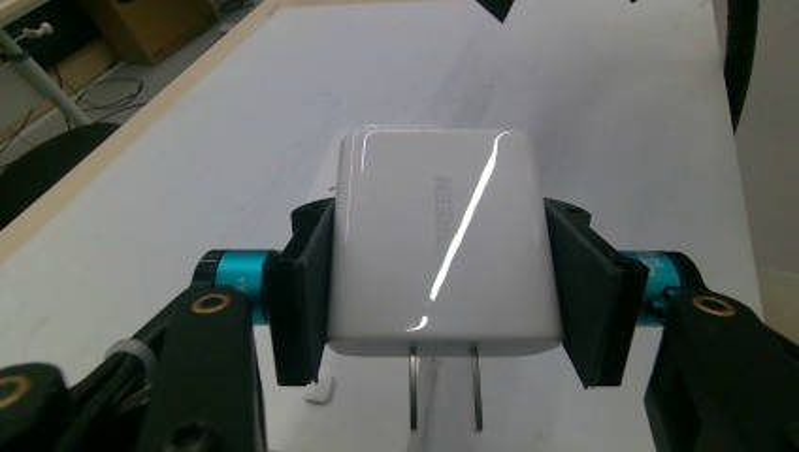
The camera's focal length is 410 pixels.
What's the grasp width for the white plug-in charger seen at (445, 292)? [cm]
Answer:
4.9 cm
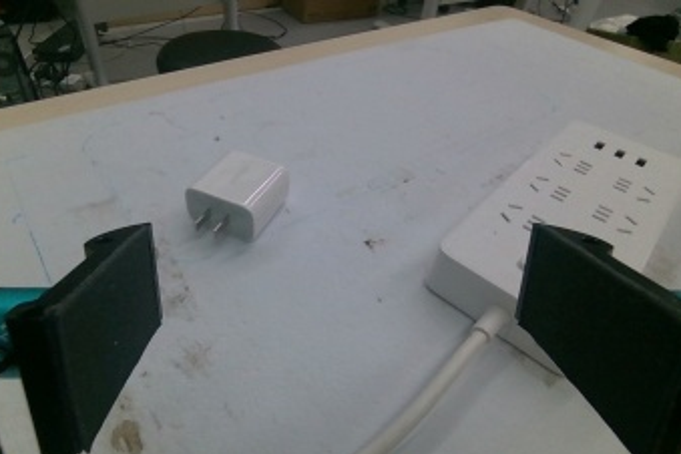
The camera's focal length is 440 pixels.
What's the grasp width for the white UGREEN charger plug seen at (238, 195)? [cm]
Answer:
5.3 cm
